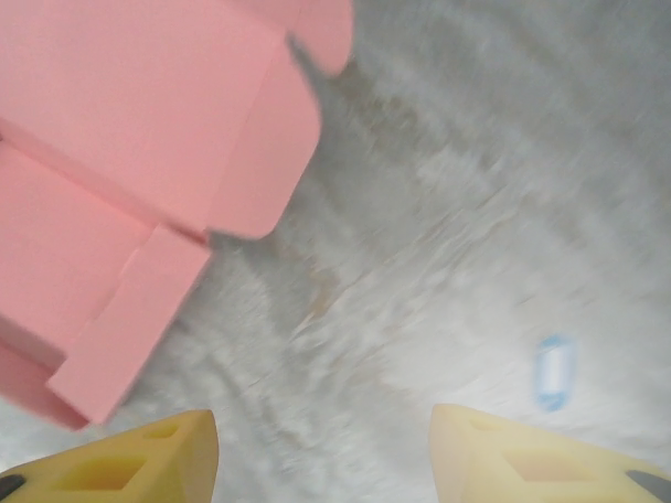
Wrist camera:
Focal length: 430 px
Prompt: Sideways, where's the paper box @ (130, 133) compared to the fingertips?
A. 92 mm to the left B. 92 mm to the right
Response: A

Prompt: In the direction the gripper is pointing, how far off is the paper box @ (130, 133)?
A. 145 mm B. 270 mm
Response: A

